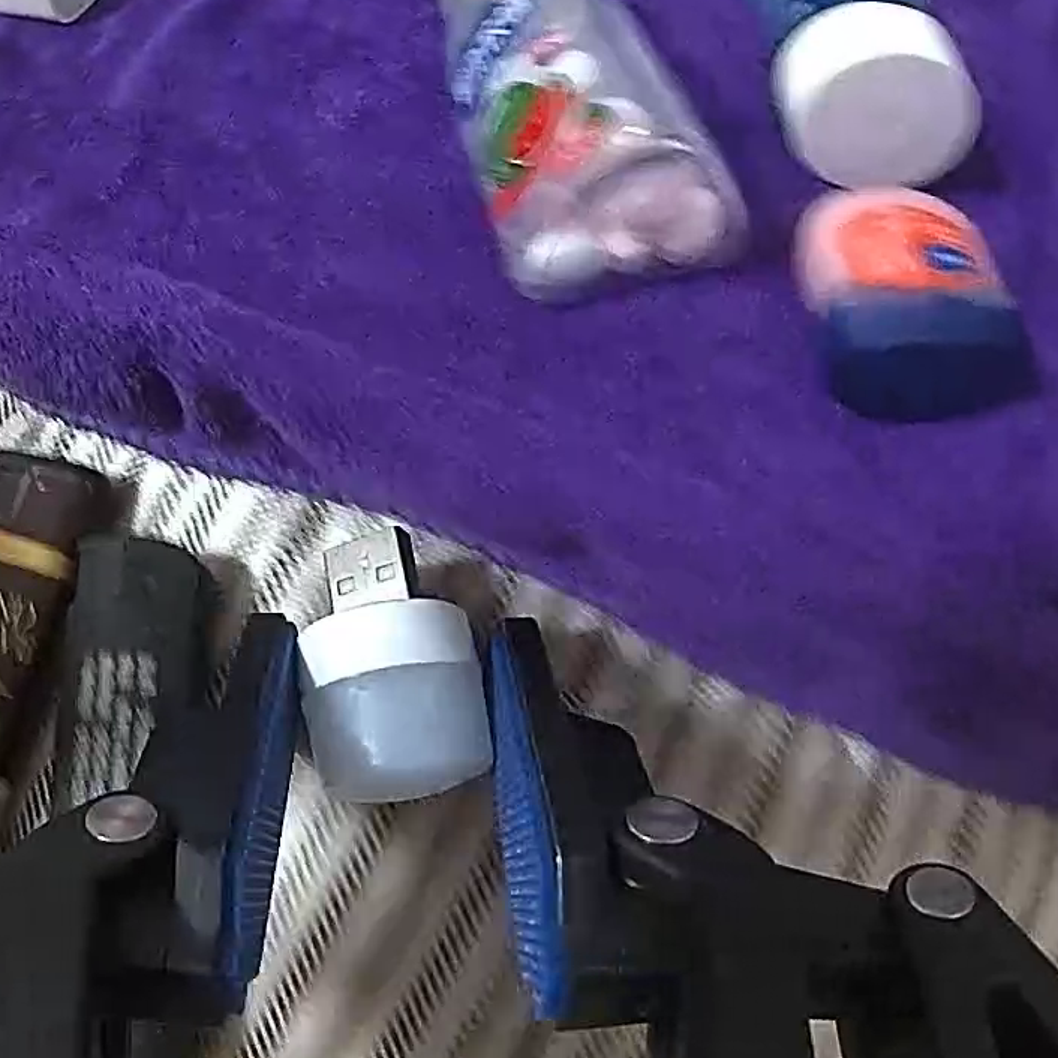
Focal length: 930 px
How wide does the hand have to open to take the small USB light at pixel x=387, y=679 (inches)?
=> ~0.8in
what is distance of the small USB light at pixel x=387, y=679 to the camera
Give it in inches.
=> ~4.0in
